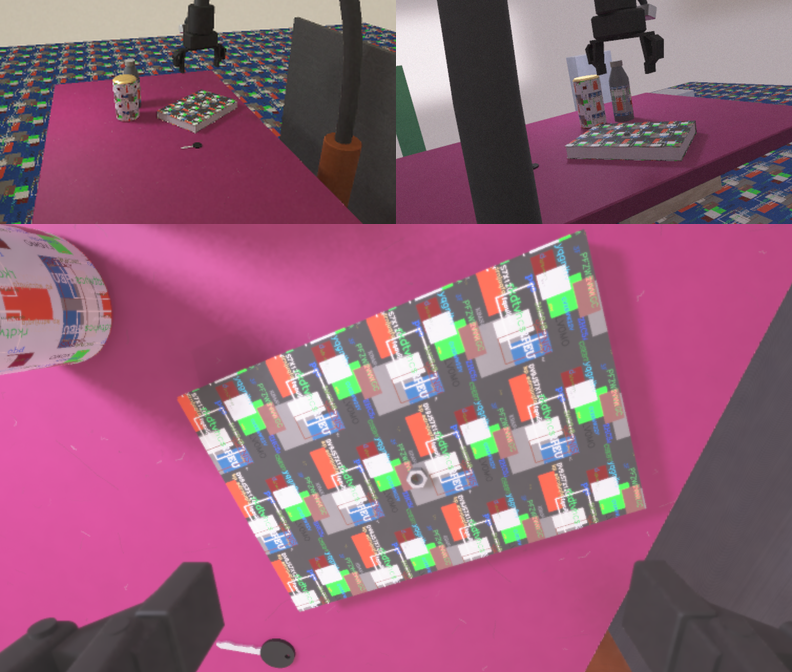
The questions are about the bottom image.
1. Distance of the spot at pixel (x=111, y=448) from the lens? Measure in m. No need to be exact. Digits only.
0.25
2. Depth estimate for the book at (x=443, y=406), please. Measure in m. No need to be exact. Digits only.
0.20
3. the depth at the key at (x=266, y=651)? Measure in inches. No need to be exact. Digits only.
11
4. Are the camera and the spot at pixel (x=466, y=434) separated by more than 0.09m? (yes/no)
Yes.
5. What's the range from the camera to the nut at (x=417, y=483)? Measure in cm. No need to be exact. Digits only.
21
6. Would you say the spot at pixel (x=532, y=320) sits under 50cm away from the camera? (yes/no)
Yes.
